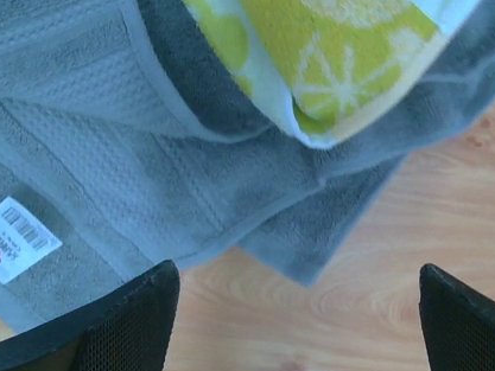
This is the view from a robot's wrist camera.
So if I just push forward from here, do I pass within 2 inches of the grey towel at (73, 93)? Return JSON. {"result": false}
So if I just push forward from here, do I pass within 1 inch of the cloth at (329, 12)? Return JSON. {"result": false}
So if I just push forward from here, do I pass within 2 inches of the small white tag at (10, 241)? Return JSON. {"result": false}
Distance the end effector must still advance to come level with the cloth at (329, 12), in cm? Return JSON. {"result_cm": 6.1}
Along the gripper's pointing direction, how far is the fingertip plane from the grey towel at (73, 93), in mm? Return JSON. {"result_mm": 62}
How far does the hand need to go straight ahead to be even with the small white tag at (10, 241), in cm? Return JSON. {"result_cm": 4.6}
